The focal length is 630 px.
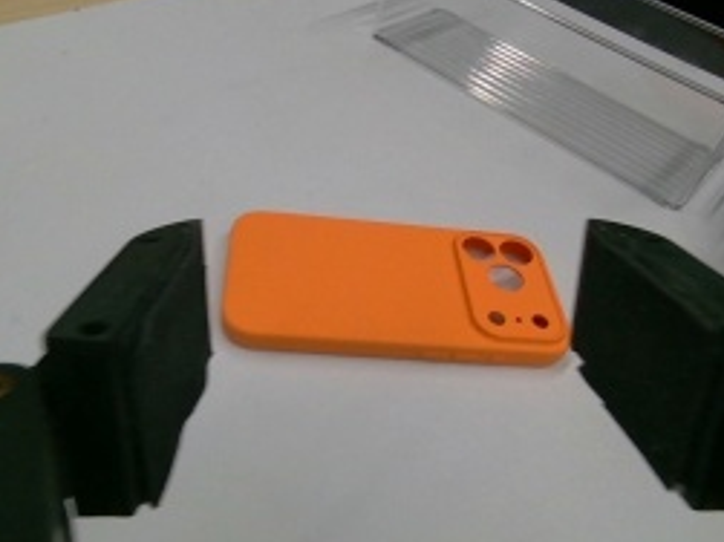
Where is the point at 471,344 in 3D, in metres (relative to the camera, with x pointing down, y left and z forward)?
(0.031, -0.046, 0.267)

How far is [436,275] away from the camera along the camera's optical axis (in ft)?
0.950

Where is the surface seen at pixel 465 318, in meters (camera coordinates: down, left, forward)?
(0.021, -0.045, 0.275)

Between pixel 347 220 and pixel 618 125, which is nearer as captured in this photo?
pixel 347 220

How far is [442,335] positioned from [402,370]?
0.022 m

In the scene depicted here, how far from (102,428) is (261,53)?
0.397 m

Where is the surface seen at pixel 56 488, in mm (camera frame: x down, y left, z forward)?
(20, 28, 58)

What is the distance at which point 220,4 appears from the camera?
468 millimetres

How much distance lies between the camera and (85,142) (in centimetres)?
33.1

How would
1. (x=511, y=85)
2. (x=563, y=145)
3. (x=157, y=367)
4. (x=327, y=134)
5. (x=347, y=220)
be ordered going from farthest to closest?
(x=511, y=85) > (x=563, y=145) > (x=327, y=134) > (x=347, y=220) > (x=157, y=367)

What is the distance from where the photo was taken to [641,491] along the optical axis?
246 mm

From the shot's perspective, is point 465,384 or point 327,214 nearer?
point 465,384

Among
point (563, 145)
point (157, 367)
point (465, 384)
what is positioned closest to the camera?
point (157, 367)

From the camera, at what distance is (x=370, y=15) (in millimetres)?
501

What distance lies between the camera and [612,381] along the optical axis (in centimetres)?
9.3

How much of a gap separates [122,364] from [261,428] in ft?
0.566

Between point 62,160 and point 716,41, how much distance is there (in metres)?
0.402

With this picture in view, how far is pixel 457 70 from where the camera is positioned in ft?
1.493

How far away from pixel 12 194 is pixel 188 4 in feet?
0.766

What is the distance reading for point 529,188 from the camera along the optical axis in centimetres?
37.4

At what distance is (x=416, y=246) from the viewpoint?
11.84 inches

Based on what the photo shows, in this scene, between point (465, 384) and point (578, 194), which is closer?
point (465, 384)

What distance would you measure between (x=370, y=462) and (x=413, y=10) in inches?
14.49
